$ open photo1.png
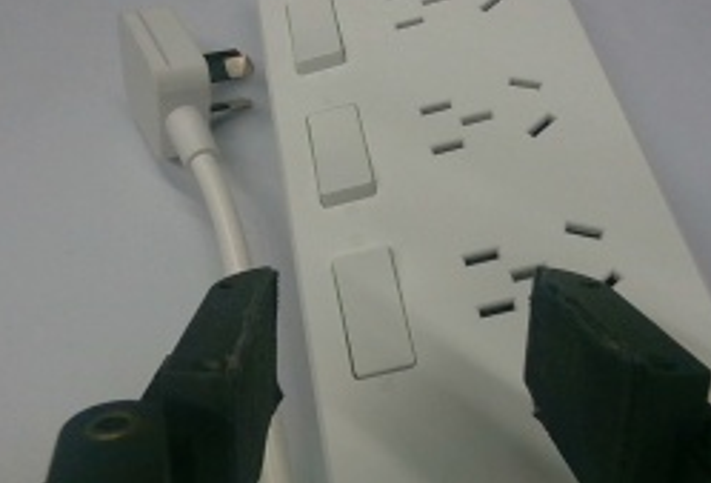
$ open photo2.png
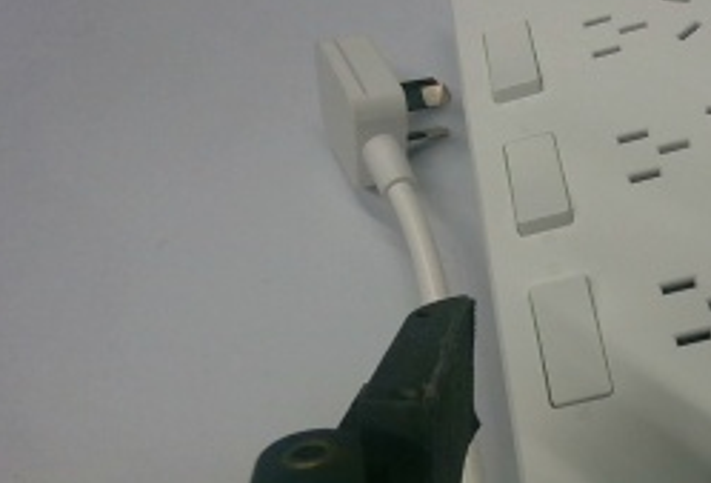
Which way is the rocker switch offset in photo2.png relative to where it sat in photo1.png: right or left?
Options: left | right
right
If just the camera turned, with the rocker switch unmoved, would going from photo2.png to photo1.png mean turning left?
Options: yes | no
no
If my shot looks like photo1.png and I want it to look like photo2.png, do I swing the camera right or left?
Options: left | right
left
